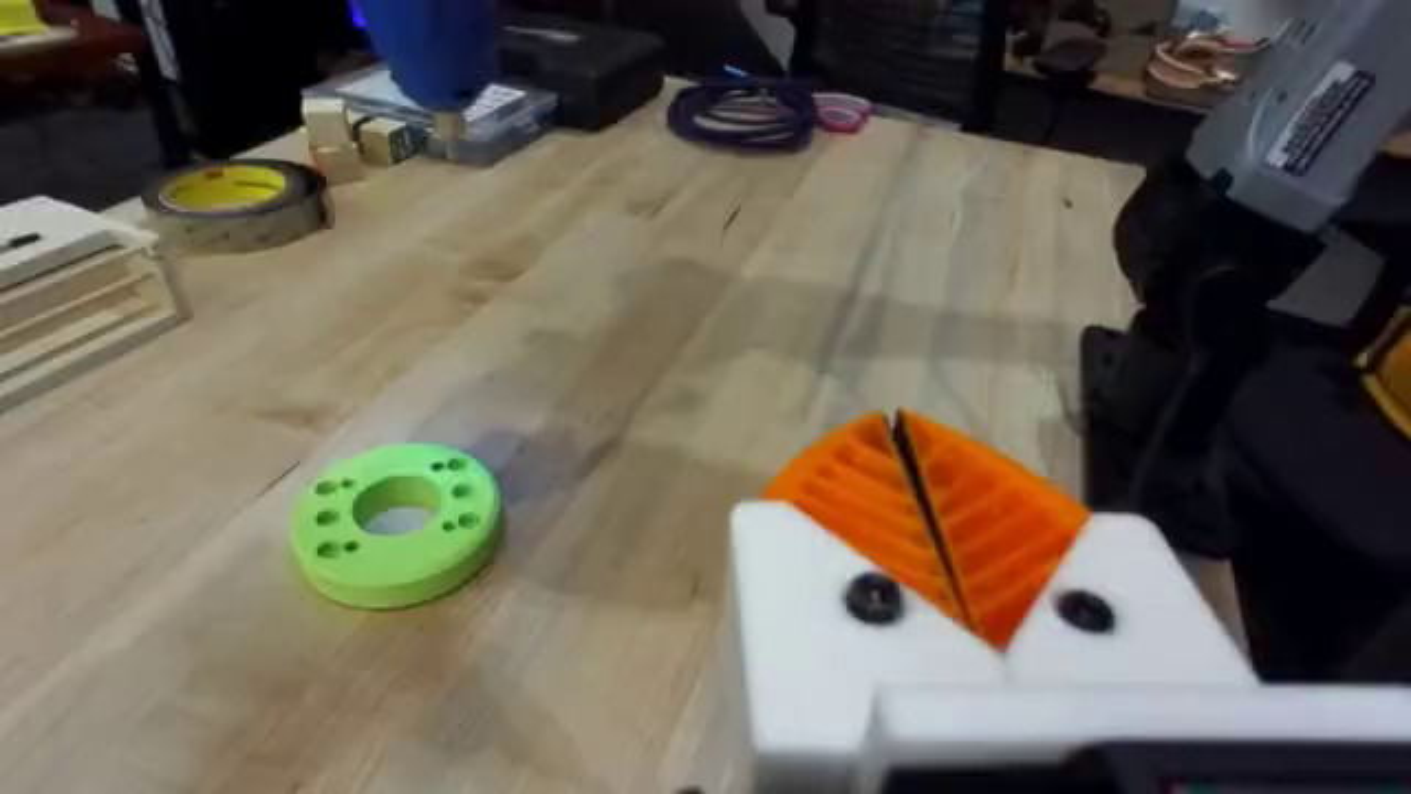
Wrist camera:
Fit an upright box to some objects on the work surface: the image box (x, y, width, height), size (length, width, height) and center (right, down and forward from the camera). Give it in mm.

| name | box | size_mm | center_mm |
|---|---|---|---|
| green plastic ring | [291, 443, 209, 166] | [84, 82, 21] | [-135, 60, 357] |

